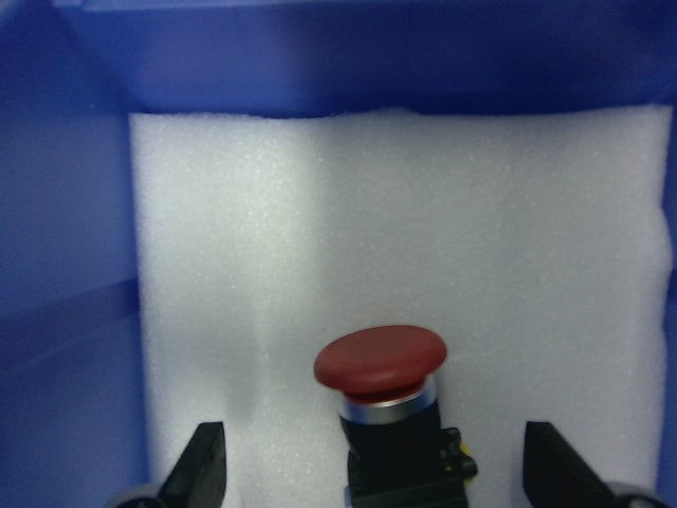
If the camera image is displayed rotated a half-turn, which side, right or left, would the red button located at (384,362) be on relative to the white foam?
right
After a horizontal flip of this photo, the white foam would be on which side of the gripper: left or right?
left
